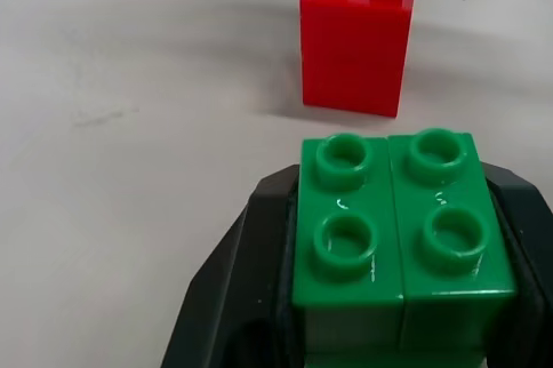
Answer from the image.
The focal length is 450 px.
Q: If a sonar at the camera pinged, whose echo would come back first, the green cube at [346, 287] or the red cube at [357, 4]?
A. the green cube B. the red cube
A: A
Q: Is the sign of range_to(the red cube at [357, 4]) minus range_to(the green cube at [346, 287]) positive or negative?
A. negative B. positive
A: B
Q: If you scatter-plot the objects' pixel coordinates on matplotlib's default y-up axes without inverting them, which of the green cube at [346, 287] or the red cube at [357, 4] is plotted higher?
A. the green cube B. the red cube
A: A
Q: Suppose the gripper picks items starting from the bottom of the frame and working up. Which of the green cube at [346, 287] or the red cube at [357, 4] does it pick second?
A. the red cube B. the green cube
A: A
